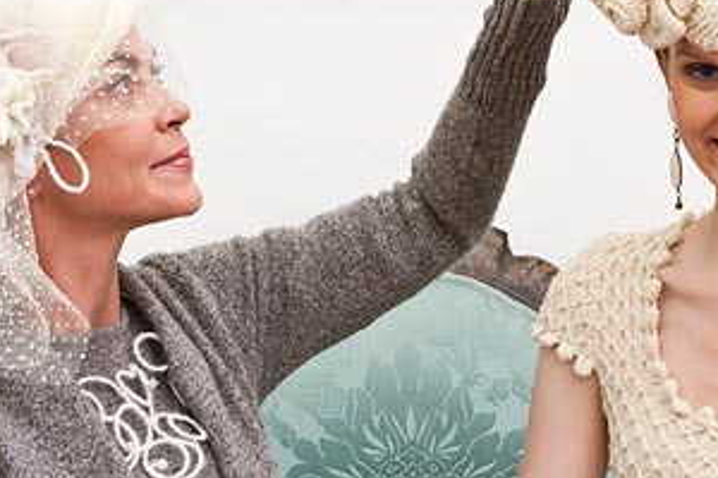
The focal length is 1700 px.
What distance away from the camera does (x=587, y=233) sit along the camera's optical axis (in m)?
2.65

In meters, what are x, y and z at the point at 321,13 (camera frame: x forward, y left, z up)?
(2.60, 0.06, 0.35)

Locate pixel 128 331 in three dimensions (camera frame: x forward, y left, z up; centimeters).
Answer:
(164, 22, -9)

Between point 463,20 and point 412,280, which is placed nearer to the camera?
point 412,280

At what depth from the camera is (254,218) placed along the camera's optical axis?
8.64 feet

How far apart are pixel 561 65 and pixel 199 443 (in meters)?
1.23

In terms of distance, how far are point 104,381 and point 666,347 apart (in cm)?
52

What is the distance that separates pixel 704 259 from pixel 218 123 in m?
1.21

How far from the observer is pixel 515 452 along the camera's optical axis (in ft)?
7.80

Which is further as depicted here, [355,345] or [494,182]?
[355,345]

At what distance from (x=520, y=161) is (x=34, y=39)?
1.25 metres

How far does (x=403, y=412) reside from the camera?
2381 millimetres

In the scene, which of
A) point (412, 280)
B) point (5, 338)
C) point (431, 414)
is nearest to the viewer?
point (5, 338)

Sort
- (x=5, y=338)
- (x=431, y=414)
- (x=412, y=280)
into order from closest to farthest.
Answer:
(x=5, y=338)
(x=412, y=280)
(x=431, y=414)

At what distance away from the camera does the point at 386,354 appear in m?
2.40

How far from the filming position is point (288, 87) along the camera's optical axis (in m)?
2.62

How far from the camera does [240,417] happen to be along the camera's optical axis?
5.42 ft

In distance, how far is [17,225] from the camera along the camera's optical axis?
155 centimetres

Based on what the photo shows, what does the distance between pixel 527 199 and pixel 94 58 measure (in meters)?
1.22

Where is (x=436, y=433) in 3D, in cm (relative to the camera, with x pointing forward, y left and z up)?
(237, -11, -27)

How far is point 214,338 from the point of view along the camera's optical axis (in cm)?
170

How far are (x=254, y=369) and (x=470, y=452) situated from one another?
70cm

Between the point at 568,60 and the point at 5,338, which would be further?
the point at 568,60
